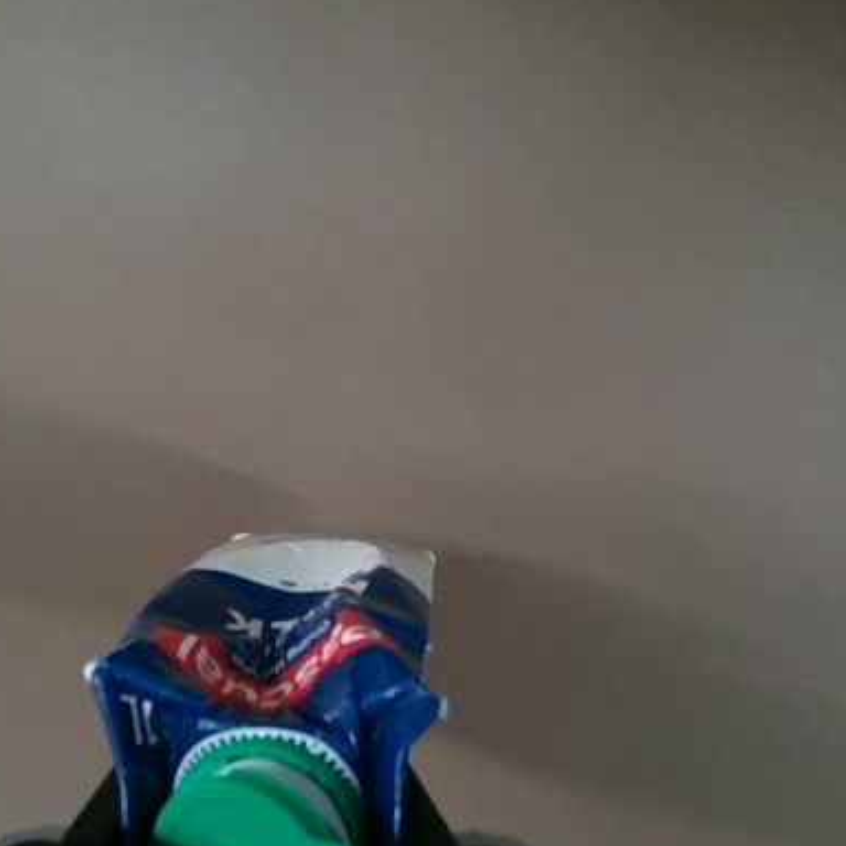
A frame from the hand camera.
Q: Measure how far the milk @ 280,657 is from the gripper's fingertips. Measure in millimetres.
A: 37 millimetres.
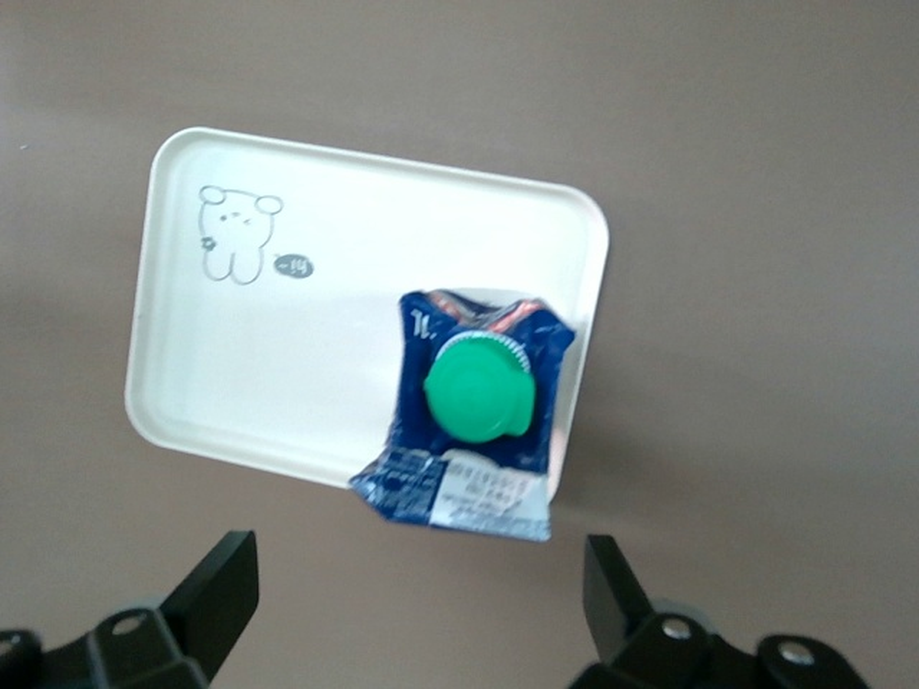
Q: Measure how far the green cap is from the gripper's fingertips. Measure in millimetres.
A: 49 millimetres.
